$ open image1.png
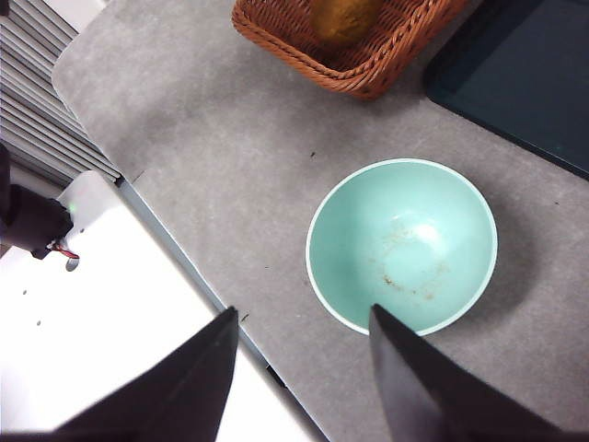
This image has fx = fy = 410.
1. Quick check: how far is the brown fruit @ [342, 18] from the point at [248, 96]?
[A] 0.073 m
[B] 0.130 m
B
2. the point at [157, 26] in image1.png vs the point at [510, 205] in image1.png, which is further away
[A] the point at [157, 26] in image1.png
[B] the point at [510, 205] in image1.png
A
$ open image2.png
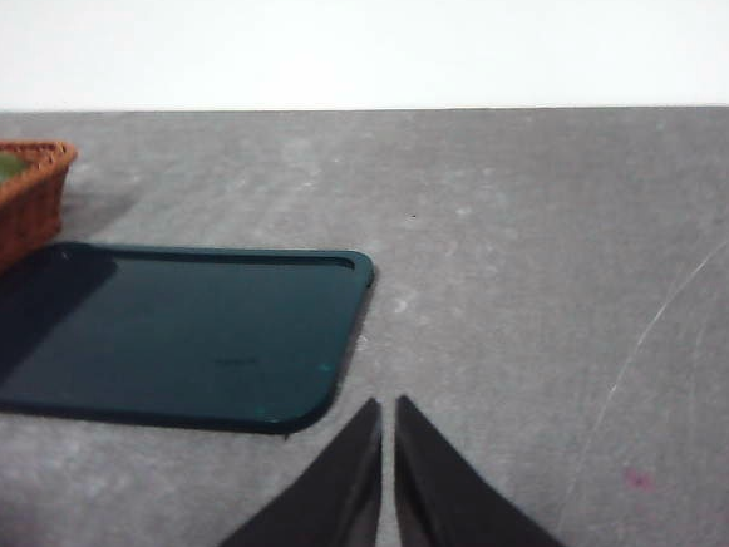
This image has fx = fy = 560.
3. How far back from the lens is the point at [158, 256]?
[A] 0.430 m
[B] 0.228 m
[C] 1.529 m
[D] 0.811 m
A
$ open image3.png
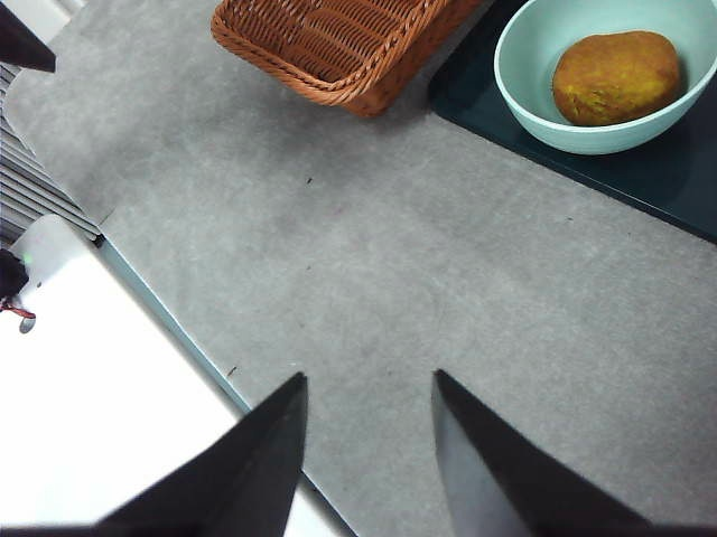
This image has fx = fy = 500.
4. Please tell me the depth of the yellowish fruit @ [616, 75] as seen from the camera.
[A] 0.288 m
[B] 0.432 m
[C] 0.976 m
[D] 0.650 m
A
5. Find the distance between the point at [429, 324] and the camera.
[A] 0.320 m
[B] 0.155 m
A
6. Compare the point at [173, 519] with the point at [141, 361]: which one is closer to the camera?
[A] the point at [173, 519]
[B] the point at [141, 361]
A
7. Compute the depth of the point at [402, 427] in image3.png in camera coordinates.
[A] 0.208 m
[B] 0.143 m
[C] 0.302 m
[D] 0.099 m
C
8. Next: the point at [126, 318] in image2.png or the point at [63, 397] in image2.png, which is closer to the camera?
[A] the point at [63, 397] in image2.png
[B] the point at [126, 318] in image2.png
A
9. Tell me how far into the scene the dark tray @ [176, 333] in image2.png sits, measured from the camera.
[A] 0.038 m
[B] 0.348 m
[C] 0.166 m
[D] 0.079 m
B
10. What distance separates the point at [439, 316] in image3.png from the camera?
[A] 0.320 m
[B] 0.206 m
A
